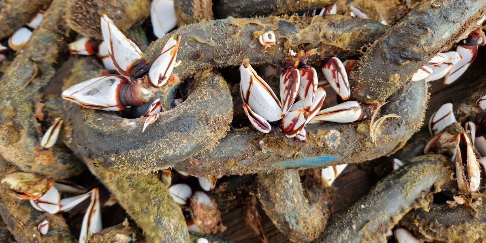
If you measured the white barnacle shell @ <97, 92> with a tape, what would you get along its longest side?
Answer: 3.6 cm
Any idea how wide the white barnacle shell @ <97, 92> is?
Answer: 1.6 cm
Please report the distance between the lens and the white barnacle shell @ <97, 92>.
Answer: 18.0 cm
